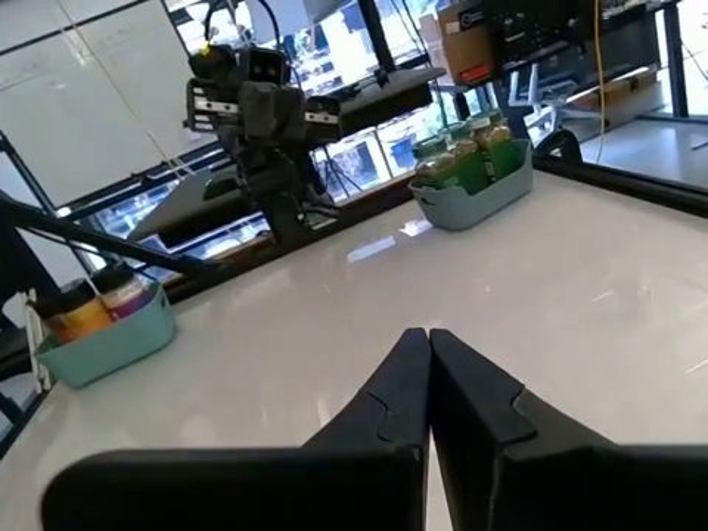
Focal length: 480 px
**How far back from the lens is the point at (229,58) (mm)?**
591 millimeters.

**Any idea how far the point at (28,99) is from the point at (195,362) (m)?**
3.249 meters.

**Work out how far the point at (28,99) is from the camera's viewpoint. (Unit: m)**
3.020 meters.

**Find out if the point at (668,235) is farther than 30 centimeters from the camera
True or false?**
True.

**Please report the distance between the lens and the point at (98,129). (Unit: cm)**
314.9 centimeters.

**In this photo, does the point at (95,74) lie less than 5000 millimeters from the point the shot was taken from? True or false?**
True.

